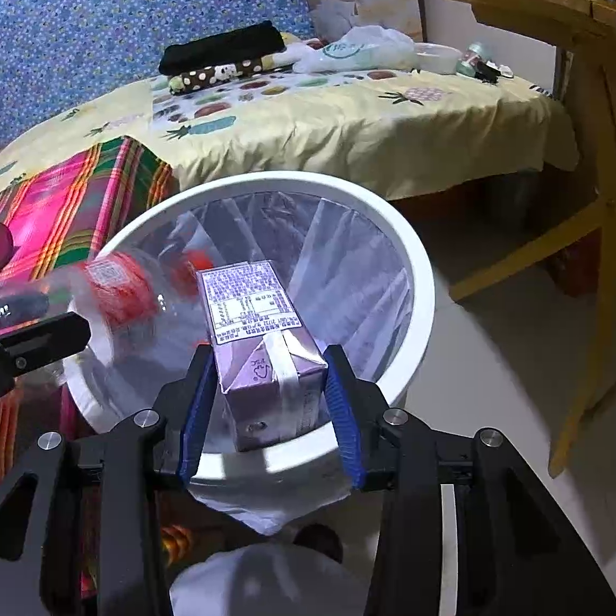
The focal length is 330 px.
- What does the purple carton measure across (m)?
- Around 0.035 metres, I'd say.
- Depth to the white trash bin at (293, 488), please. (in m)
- Roughly 0.165 metres.
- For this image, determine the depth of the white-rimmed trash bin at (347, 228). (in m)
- Estimated at 0.254 metres.
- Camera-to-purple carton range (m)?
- That's 0.106 metres.
